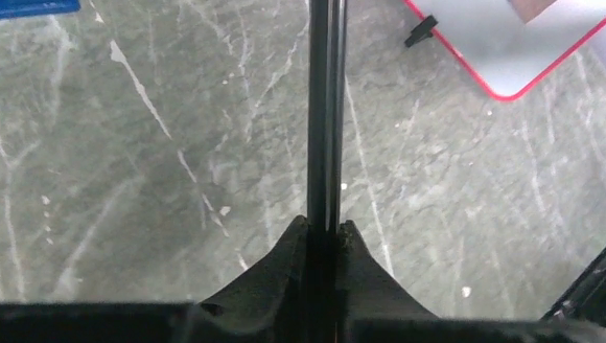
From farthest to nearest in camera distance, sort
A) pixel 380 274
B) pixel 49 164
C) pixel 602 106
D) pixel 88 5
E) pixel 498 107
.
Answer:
1. pixel 602 106
2. pixel 498 107
3. pixel 88 5
4. pixel 49 164
5. pixel 380 274

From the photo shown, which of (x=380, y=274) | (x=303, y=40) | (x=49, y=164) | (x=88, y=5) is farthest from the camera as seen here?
(x=303, y=40)

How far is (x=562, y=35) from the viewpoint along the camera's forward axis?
45.5 centimetres

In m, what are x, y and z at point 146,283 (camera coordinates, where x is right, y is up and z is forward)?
(-0.115, -0.084, 0.347)

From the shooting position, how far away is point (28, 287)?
1.067 feet

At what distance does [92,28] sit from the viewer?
0.40 meters

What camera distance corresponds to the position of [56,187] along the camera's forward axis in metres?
0.35

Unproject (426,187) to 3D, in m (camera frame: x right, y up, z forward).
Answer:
(0.128, -0.017, 0.455)

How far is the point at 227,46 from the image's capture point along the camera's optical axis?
43.8cm

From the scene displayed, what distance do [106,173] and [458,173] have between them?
338 millimetres

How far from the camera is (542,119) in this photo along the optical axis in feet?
1.79

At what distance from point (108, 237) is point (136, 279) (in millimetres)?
38

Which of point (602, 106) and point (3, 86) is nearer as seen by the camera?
point (3, 86)

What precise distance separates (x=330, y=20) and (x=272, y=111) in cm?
32.8

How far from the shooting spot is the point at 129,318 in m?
0.04

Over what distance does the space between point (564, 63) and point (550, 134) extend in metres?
0.13

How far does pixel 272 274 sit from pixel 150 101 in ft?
1.10

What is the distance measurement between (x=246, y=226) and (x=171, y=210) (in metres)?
0.06

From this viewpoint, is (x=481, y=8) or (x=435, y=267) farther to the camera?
(x=481, y=8)

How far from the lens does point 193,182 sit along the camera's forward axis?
15.13 inches

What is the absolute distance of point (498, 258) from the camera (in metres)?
0.45

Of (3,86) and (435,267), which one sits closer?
(3,86)

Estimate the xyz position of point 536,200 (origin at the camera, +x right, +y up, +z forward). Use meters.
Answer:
(0.270, -0.033, 0.497)
